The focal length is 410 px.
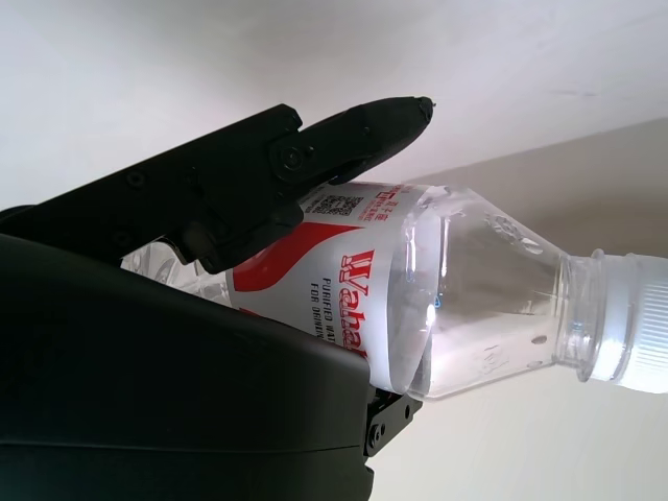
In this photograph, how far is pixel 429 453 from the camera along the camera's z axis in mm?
731

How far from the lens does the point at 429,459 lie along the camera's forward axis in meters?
0.731

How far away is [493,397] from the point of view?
2.398ft

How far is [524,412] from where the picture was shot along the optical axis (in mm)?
727

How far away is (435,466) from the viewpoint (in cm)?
73.0
